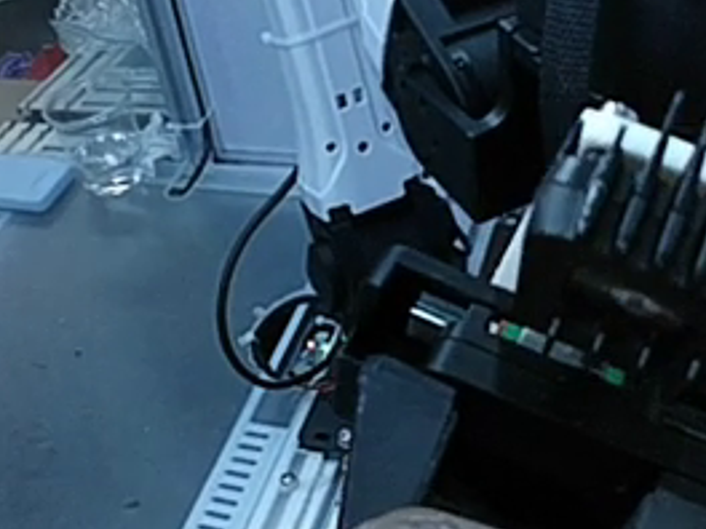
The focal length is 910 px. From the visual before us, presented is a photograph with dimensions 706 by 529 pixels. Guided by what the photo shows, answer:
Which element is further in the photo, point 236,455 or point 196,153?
point 196,153

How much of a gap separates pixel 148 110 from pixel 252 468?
460mm

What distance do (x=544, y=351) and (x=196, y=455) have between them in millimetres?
456

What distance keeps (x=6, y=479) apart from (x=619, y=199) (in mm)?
575

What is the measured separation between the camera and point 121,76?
3.245 ft

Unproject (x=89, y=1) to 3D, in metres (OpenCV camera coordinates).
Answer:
(-0.331, -0.319, 1.062)

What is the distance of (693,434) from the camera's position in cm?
17.2

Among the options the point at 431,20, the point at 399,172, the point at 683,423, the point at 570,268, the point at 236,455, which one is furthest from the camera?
the point at 236,455

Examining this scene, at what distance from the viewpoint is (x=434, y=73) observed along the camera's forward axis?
0.282 meters

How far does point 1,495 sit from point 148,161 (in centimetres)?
36.6

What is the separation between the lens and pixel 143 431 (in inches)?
24.45

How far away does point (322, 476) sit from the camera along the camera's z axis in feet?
1.871

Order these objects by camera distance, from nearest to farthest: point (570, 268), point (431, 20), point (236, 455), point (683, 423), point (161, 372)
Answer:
point (570, 268), point (683, 423), point (431, 20), point (236, 455), point (161, 372)

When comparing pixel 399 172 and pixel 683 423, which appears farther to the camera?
pixel 399 172

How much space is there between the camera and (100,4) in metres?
1.053

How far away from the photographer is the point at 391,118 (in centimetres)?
49.3

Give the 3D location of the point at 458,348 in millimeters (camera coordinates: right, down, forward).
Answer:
(21, 17, 177)

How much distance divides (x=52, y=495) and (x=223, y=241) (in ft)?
0.876

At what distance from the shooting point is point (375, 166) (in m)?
0.506

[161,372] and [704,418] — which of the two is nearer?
[704,418]

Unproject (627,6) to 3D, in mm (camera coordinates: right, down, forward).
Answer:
(59, -55, 183)

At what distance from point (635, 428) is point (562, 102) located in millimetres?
83

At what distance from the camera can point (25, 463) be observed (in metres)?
0.611
